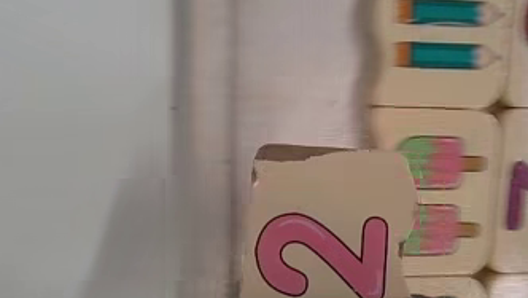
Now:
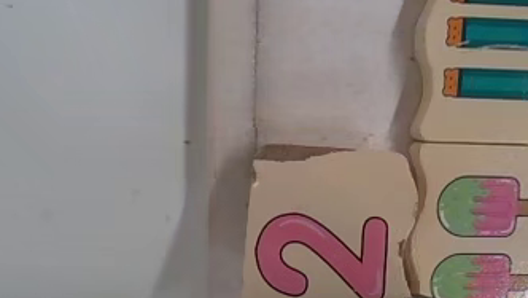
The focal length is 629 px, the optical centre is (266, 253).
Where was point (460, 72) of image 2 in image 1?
[411, 45]
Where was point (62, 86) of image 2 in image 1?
[64, 59]
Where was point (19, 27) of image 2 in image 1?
[25, 7]
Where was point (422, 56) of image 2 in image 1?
[376, 32]
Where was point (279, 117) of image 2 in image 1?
[254, 86]
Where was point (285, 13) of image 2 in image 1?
out of view
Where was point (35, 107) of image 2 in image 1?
[40, 78]
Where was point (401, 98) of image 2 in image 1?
[360, 68]
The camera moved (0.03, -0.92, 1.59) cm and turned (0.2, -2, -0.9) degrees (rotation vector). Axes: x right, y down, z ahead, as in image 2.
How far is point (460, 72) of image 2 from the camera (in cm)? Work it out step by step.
Match in image 1: (411, 45)
Lens distortion: small
Corrected for the turn = (411, 45) rotated by (-0.2, 2, 0.9) degrees = (437, 48)
Shift in y = 48 - 72 = -24 px
Pixels from centre = 48 - 253 = -205 px
Depth = (focal length * move down - pixels from centre * move ahead) / shift = (629 * (-0.92) - (-205) * 1.59) / (-24) = (-578.68 - (-325.95)) / (-24) = -252.73 / (-24) = 10.5 cm
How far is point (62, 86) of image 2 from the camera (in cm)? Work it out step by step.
Match in image 1: (64, 59)
Lens distortion: small
Corrected for the turn = (64, 59) rotated by (-0.2, 2, 0.9) degrees = (91, 60)
Shift in x = 91 - 62 = 29 px
Pixels from centre = 91 - 266 = -175 px
Depth = (focal length * move right - pixels from centre * move ahead) / shift = (629 * 0.03 - (-175) * 1.59) / 29 = (18.87 - (-278.25)) / 29 = 297.12 / 29 = 10.2 cm
